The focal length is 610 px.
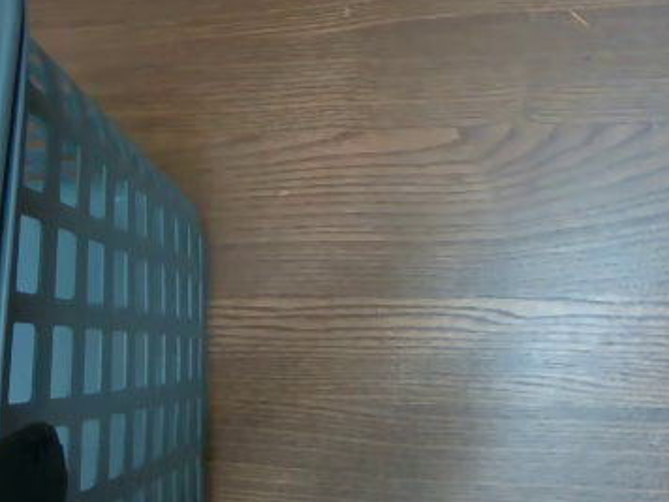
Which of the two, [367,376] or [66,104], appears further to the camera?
[367,376]

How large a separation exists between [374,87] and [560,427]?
27.3 centimetres

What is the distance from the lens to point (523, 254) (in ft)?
1.36

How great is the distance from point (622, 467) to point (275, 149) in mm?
325

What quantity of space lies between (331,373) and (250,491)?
0.10 metres

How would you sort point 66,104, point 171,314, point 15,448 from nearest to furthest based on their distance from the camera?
point 15,448
point 66,104
point 171,314

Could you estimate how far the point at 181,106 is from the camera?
0.48m

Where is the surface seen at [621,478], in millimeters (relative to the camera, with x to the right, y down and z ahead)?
(184, 146, 379)

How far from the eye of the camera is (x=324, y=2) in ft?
1.56

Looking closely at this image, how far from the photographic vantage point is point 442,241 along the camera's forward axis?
1.398 ft

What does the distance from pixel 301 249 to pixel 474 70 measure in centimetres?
18.3

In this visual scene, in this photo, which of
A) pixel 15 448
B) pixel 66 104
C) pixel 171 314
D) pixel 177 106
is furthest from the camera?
pixel 177 106

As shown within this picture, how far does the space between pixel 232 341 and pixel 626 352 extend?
0.27m

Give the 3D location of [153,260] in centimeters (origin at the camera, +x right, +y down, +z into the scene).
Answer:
(-9.6, 0.5, 33.4)

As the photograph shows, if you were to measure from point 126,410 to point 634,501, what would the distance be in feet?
1.02

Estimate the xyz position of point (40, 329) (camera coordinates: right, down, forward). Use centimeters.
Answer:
(-10.1, 2.7, 21.7)

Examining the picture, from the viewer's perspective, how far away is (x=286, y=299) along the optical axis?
0.44m

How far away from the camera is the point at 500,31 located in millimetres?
443

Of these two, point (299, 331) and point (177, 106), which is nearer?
point (299, 331)

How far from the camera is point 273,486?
423mm

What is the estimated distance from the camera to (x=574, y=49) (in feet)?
1.41

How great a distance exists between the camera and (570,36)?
1.419 feet

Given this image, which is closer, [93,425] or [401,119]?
[93,425]
